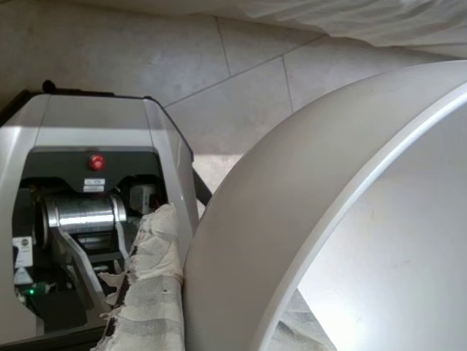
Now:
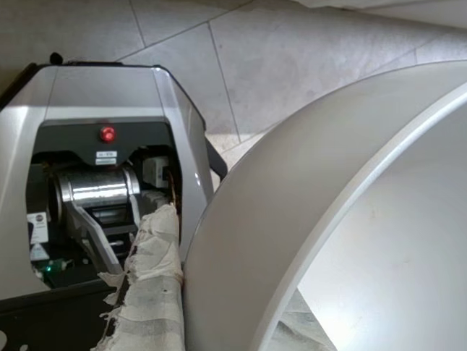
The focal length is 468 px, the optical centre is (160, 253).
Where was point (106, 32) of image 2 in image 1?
[200, 63]
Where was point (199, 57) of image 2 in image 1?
[273, 86]
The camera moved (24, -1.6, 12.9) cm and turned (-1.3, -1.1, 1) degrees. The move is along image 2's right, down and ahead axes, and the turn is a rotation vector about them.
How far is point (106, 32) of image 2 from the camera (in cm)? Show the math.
Match in image 1: (200, 63)
Lens distortion: small
Without the rotation = (200, 63) rotated by (1.3, 1.1, -1) degrees = (206, 49)
Disparity in x = 206 - 106 = 100 px
Pixels from centre = 206 - 160 = 46 px
Depth = (focal length · move right - pixels from centre · move ahead) / disparity = (468 · 24 - 46 · 12.9) / 100 = (11232 - 593.4) / 100 = 10638.6 / 100 = 106.4 cm
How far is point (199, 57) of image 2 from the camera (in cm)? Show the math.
Match in image 1: (273, 86)
Lens distortion: small
Without the rotation = (273, 86) rotated by (1.3, 1.1, -1) degrees = (280, 71)
Disparity in x = 280 - 199 = 81 px
Pixels from centre = 280 - 160 = 120 px
Depth = (focal length · move right - pixels from centre · move ahead) / disparity = (468 · 24 - 120 · 12.9) / 81 = (11232 - 1548) / 81 = 9684 / 81 = 119.6 cm
